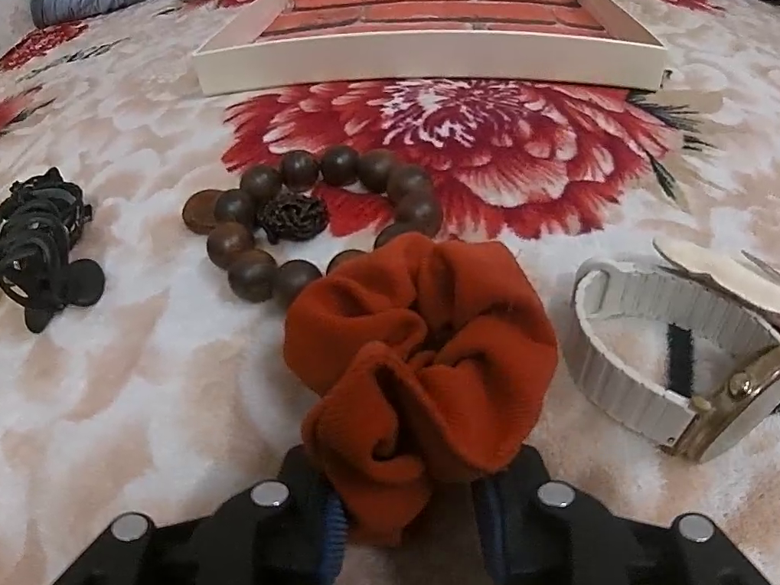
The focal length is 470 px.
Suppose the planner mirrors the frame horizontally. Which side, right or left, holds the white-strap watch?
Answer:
left
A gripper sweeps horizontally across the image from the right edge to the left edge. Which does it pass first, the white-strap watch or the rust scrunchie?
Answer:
the white-strap watch
